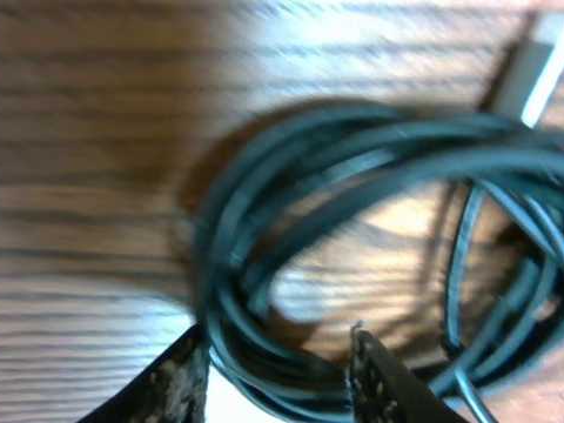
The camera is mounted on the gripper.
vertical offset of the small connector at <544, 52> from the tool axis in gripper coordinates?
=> Up 0.067 meters
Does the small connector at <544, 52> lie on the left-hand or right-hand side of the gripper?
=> Right
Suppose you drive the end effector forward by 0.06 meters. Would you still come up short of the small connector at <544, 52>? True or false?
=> False
